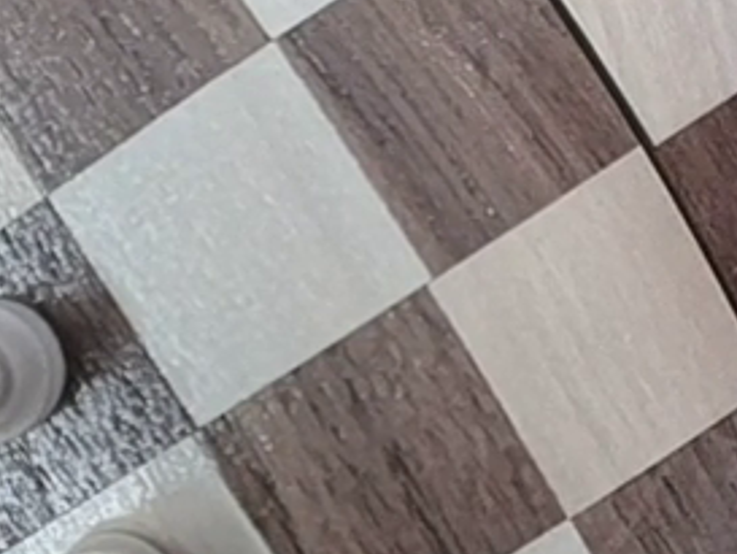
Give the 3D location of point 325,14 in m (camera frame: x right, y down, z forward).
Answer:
(-0.004, -0.028, 0.097)

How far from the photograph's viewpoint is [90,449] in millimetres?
98

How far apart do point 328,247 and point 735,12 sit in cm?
5.4

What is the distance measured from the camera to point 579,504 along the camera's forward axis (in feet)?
0.326

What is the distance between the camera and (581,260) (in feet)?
0.323

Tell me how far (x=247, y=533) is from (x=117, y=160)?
0.043 m

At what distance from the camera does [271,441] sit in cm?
9.8

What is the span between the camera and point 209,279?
97 millimetres

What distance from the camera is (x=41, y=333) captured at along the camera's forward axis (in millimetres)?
94

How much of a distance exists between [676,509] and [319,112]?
5.9cm

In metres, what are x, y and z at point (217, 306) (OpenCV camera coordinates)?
(-0.016, 0.003, 0.098)

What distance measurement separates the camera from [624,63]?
3.86 inches

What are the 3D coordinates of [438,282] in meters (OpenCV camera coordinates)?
(0.007, 0.001, 0.098)

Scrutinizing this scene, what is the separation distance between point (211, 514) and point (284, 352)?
20 mm

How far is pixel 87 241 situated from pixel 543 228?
0.049m

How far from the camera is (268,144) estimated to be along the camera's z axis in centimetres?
9.7

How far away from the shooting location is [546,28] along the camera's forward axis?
0.097m
